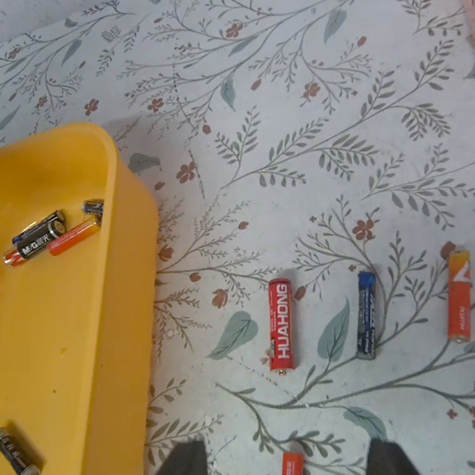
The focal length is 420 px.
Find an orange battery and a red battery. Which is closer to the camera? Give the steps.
Orange battery: at (459, 259), depth ~ 21.6 cm
Red battery: at (279, 288), depth ~ 23.8 cm
Comparison: 21.6 < 23.8
Closer to the camera: orange battery
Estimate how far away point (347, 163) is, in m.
0.27
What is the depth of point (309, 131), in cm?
29.4
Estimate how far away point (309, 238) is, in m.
0.26
